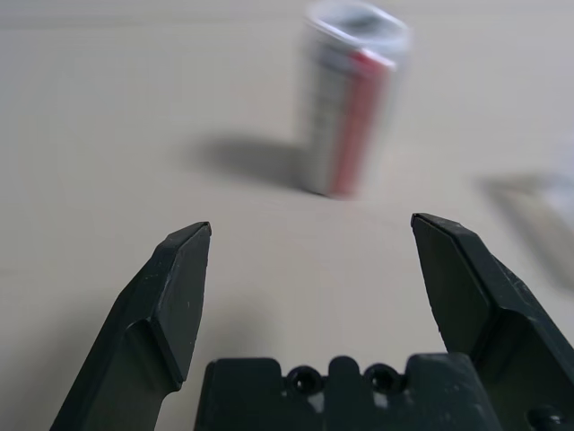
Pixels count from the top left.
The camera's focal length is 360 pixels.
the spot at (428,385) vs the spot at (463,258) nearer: the spot at (428,385)
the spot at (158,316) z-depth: 0.078 meters
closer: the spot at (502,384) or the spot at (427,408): the spot at (427,408)
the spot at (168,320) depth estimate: 0.083 meters
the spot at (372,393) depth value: 0.059 meters
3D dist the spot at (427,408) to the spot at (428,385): 0.004 meters
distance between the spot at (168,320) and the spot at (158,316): 0.006 meters
